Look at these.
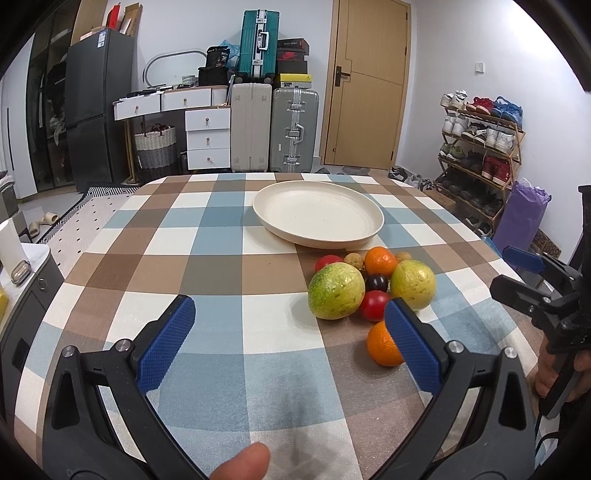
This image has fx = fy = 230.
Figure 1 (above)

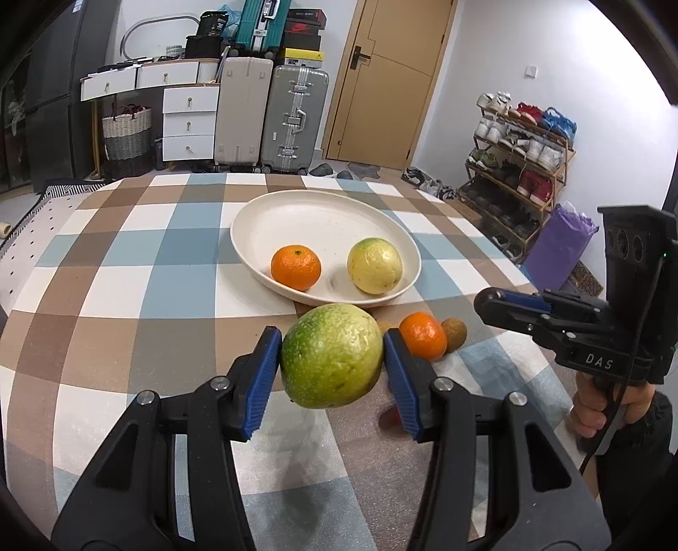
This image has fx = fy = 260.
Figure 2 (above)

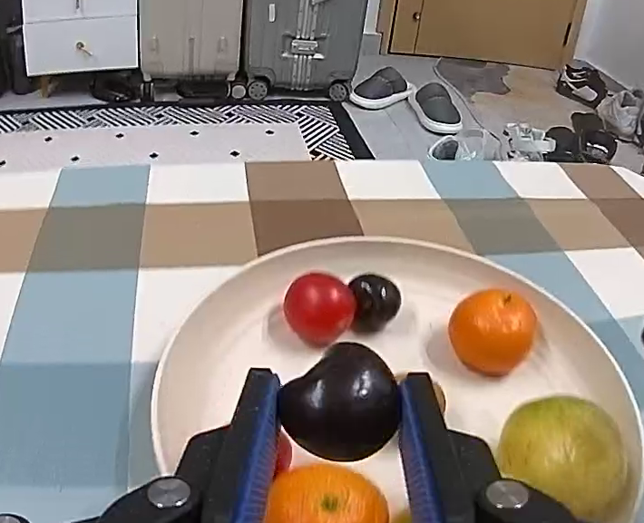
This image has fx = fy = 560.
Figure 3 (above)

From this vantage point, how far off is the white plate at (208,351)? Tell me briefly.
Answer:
28.9 centimetres.
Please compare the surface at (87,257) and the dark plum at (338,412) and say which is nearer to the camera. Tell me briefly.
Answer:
The dark plum at (338,412).
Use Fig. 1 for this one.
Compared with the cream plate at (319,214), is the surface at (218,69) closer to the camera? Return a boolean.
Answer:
False
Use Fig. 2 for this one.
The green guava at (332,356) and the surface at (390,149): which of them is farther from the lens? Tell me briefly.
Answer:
Looks like the surface at (390,149).
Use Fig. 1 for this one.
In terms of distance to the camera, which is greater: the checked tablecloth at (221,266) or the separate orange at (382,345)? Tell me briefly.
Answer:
The checked tablecloth is the more distant one.
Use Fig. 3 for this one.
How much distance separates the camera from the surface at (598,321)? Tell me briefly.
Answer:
Somewhere near 36.6 centimetres.
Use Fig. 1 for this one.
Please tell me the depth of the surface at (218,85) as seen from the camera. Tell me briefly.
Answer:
Maybe 170.7 centimetres.
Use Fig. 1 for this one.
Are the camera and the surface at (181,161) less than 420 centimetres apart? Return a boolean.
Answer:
True
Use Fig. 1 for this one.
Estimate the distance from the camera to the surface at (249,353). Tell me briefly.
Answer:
17.8 centimetres or so.
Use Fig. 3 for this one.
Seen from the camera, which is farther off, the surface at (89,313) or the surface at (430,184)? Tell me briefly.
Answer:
Looks like the surface at (430,184).
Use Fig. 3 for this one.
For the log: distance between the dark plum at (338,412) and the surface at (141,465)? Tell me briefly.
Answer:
Straight line: 17.6 centimetres.
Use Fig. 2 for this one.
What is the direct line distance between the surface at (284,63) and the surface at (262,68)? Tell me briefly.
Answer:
Around 27.8 centimetres.
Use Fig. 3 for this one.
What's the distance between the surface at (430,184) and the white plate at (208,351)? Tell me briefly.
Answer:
Looks like 28.2 centimetres.
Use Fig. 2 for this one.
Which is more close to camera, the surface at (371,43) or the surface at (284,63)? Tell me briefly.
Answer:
The surface at (284,63), by the look of it.
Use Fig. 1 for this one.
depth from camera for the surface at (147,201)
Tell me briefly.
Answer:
Looks like 40.8 centimetres.
